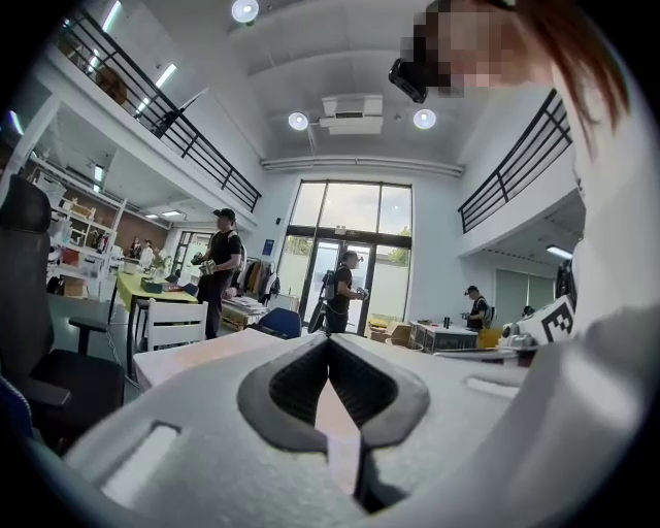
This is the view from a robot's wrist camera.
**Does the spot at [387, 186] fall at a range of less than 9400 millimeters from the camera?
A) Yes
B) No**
A

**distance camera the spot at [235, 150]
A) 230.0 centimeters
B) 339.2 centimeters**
B

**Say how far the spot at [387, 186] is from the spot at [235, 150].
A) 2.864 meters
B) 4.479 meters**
B

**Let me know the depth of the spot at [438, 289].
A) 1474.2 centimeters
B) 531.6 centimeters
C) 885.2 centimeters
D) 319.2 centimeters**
D

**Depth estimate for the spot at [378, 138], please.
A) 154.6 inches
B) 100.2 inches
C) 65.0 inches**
A

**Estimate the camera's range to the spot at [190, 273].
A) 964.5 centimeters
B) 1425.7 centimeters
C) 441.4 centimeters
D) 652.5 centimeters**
C

